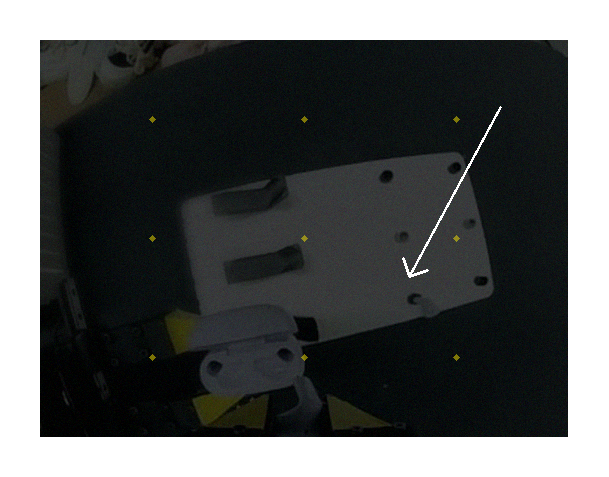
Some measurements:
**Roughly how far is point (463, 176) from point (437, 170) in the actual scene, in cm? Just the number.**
3.1

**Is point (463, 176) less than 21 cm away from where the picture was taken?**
No

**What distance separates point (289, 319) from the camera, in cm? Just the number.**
12.8

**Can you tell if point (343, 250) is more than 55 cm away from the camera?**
No

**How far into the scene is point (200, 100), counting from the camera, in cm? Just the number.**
31.7

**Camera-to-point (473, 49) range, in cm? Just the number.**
34.1

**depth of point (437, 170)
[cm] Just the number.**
30.4

